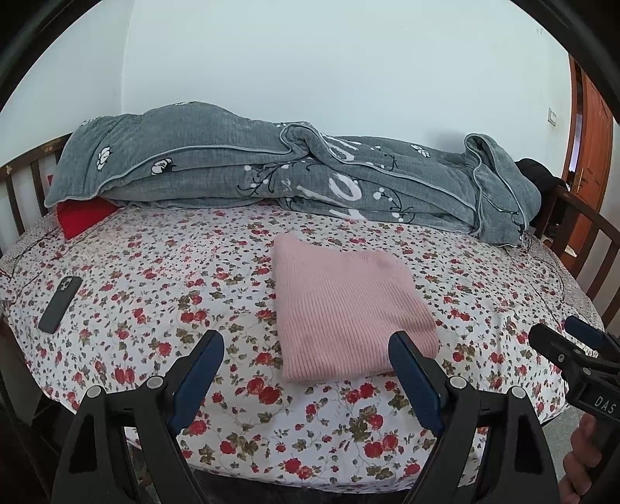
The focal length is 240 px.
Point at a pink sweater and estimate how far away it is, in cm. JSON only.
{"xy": [348, 306], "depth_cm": 28.4}
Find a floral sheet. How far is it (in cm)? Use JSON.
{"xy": [155, 295], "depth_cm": 33.6}
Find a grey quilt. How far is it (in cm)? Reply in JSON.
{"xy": [271, 174], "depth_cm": 58.9}
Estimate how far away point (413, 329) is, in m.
0.256
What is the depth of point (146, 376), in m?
0.233
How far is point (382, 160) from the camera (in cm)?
64.4
